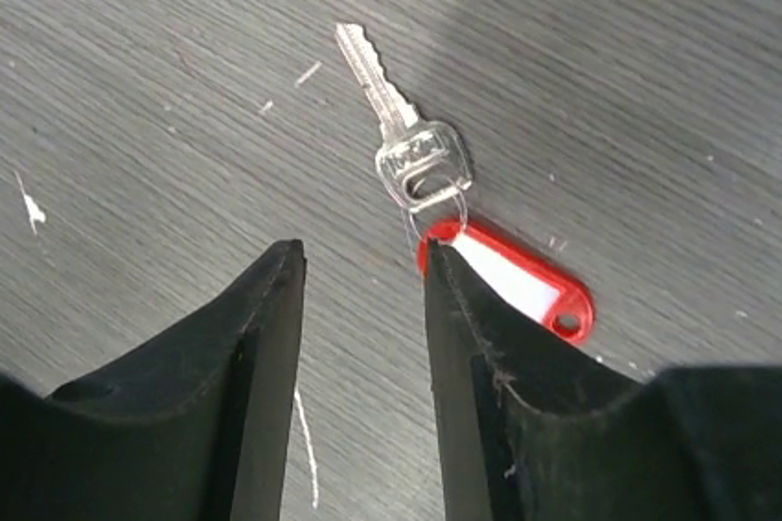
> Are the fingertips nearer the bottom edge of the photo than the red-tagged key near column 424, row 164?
Yes.
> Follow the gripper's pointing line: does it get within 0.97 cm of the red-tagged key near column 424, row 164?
No.
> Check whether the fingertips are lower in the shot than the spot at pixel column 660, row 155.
Yes.
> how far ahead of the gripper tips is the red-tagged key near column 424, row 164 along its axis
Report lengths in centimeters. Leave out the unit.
4.1
